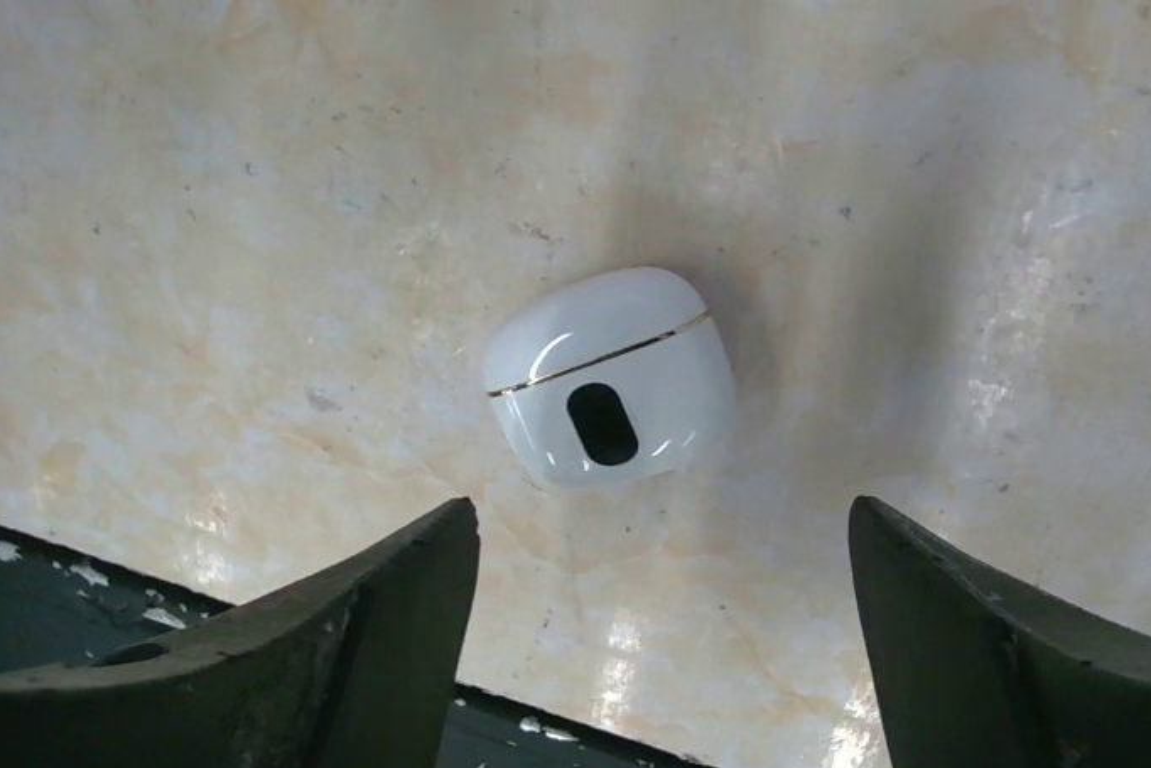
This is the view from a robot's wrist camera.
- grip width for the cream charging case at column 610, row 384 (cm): 5.1
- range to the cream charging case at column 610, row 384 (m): 0.152
